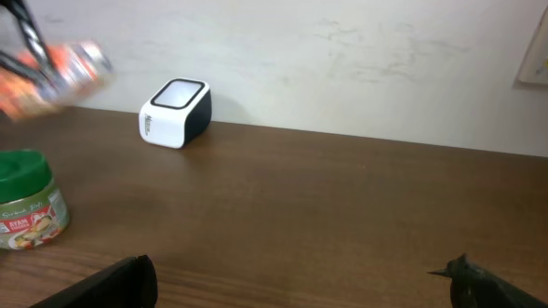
What is the distance that the fingertips are from the green-lidded jar at column 33, row 212?

32.7 cm.

